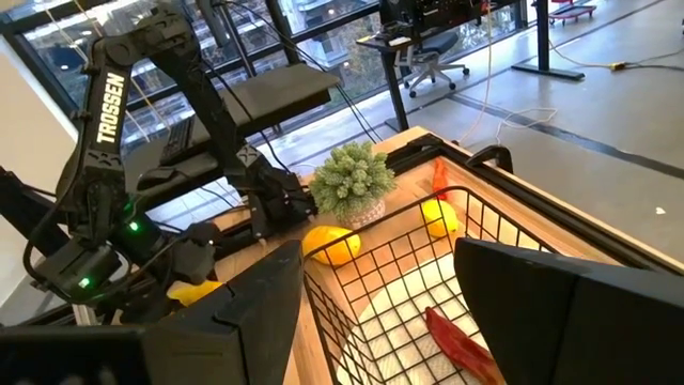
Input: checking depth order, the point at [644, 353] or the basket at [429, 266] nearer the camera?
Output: the point at [644, 353]
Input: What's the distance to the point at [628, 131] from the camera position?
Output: 2.08m
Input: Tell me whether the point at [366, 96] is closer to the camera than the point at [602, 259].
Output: nope
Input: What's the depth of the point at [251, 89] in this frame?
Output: 1.35m
